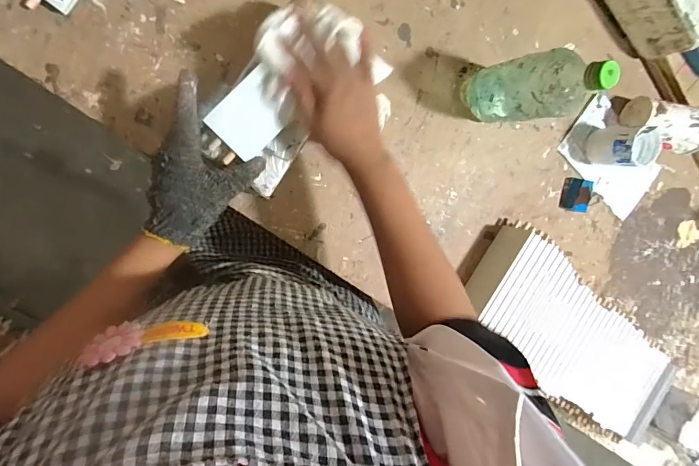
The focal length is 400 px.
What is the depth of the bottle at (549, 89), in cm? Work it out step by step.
Opposite edges: (461, 102), (620, 67)
Physical span ≈ 21.2 cm
Span in pixels = sqrt((620 - 461)^2 + (102 - 67)^2) = 163 px
Distance = focal length * physical span / span in pixels = 400 * 21.2 / 163 = 52.0 cm
